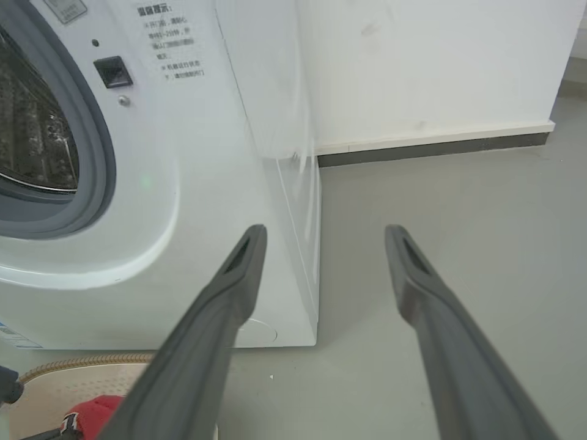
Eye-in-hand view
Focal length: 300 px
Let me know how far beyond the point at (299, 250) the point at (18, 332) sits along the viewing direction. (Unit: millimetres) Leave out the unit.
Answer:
140
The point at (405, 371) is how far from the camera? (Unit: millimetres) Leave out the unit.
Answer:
481
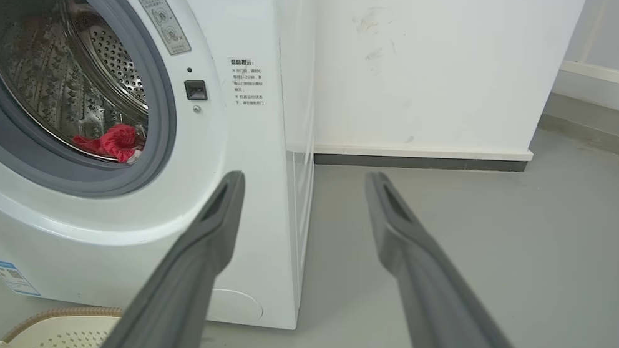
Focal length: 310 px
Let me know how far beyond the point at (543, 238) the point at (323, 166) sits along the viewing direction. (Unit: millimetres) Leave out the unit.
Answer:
260
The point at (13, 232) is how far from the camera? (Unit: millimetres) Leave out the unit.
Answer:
489
